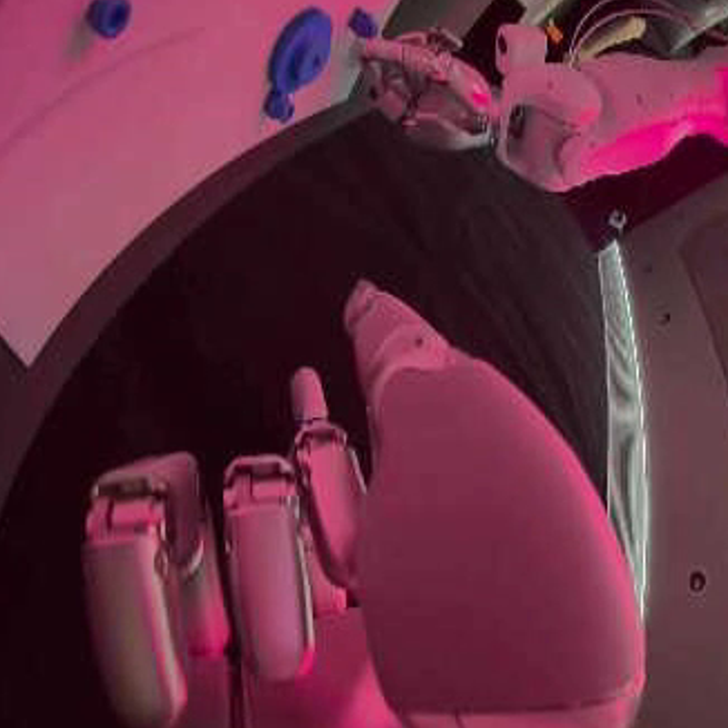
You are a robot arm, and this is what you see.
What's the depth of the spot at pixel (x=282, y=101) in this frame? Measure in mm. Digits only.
215
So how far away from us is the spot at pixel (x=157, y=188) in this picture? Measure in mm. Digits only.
170
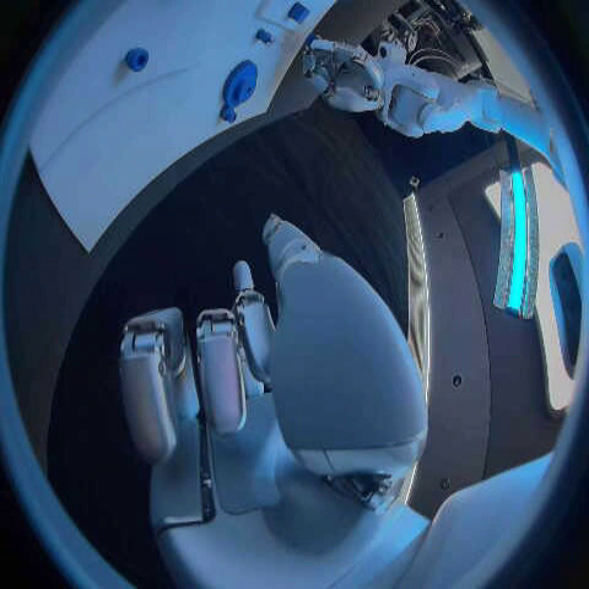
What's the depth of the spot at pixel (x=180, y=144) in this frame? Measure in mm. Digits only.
152
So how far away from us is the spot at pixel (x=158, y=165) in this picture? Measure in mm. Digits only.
140
